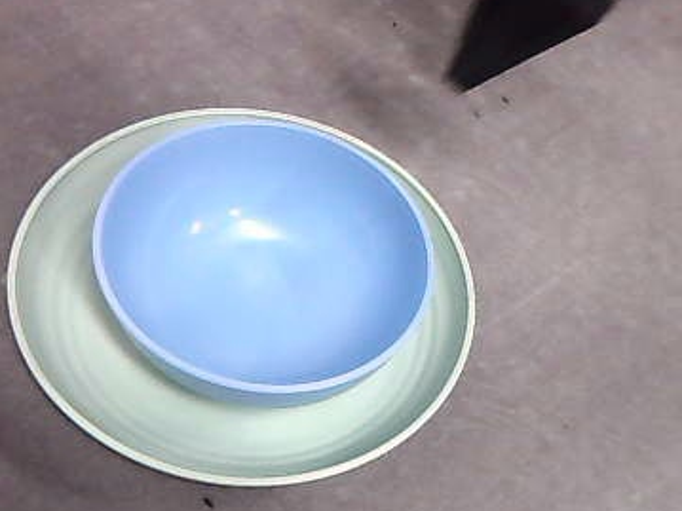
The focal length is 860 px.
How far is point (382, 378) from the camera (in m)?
0.39
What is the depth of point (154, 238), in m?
0.39
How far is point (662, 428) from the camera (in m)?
0.43
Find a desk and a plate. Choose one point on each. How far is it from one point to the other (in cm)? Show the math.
Desk: pixel (667, 257), depth ≈ 48.7 cm
Plate: pixel (67, 359), depth ≈ 35.8 cm
Gap in the image plane ≈ 28.7 cm
Depth gap = 48.7 − 35.8 = 12.9 cm
Total distance = √(gap in the image plane² + depth gap²) = √(28.7² + 12.9²) = 31.5 cm
